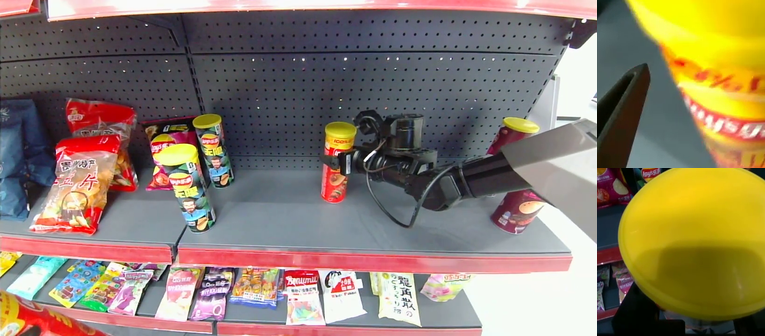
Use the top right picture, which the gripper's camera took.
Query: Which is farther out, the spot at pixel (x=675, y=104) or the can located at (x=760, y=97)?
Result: spot at pixel (x=675, y=104)
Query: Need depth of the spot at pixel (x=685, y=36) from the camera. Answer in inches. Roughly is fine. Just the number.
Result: 2
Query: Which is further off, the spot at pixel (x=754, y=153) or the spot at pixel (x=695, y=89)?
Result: spot at pixel (x=754, y=153)
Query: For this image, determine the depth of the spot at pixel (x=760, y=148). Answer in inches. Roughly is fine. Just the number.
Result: 4
